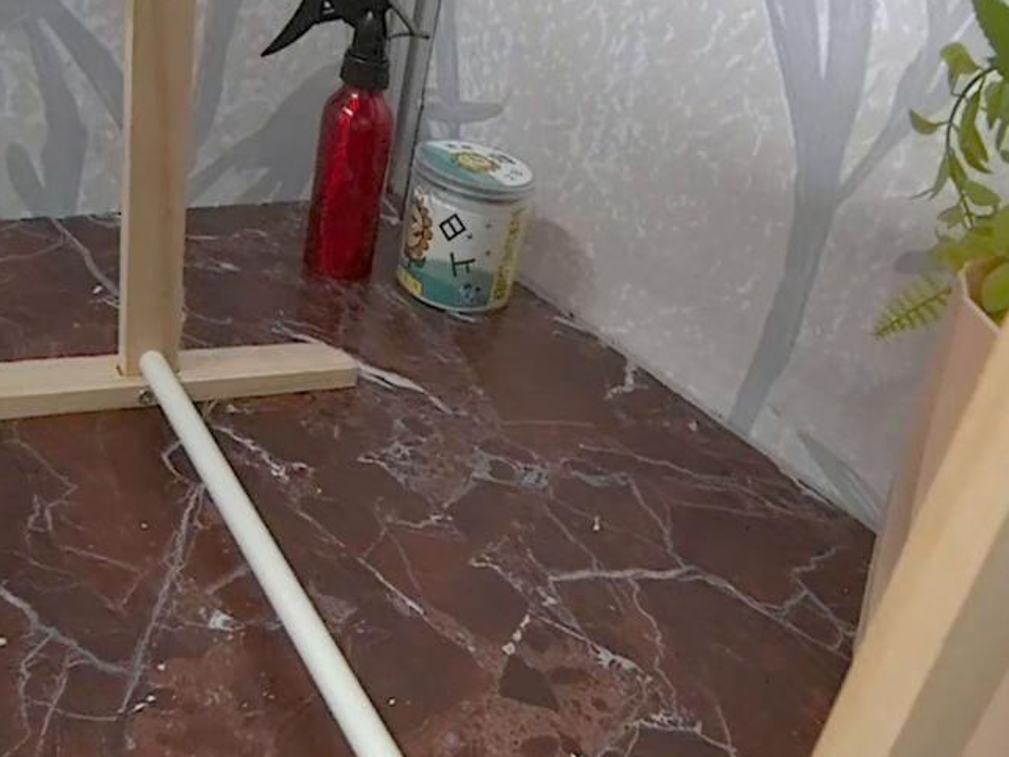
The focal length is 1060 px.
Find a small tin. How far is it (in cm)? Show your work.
Position in the image: (476, 186)
Opposite edges: (404, 216), (521, 239)
Apparent size = sqrt((521 - 404)^2 + (239 - 216)^2) = 119 px
Physical size: about 7.8 cm
Distance from the camera = focal length * physical size / apparent size = 1060 * 7.8 / 119 = 69.5 cm
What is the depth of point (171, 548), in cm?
45.6
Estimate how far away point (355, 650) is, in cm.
43.4
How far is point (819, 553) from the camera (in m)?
0.582
